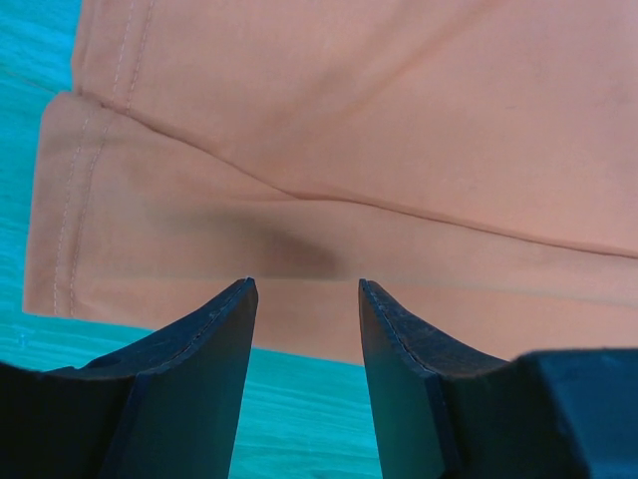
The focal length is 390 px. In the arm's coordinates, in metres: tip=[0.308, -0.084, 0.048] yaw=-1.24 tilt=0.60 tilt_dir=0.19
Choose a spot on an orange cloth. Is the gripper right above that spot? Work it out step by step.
Orange cloth: pixel (437, 150)
Spot straight below the gripper: (302, 260)
Gap right in the picture ≈ 0.061 m
Gap up in the picture ≈ 0.049 m
Picture right, in the arm's axes = (cos(yaw), sin(yaw)) = (cos(-1.24), sin(-1.24)) = (0.325, -0.946)
Picture up, in the arm's axes = (-sin(yaw), cos(yaw)) = (0.946, 0.325)
Move = gap right · picture right + gap up · picture up = 0.061 · (0.325, -0.946) + 0.049 · (0.946, 0.325) = (0.066, -0.042) m
Target = tip + move = (0.308, -0.084) + (0.066, -0.042) = (0.374, -0.126) m
Length of the move = √(0.066² + (-0.042)²) = 0.078 m
Lined up (within 0.02 m)? 0.078 ≥ 0.02, so no
